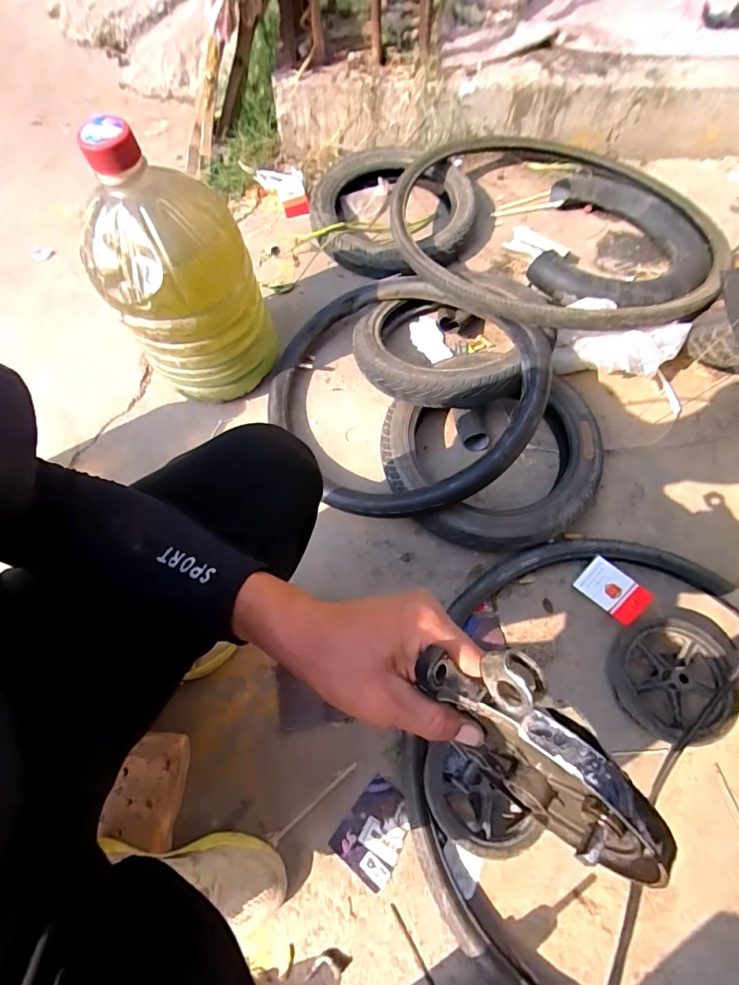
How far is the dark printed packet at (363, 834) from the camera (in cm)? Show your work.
Endpoints: (402, 794), (349, 869)
Physical span ≈ 11.8 cm
Apparent span = √((402 - 349)² + (869 - 794)²) = 92 px
Focal length ≈ 450 px
Depth = focal length · physical span / apparent span = 450 · 11.8 / 92 = 57.7 cm
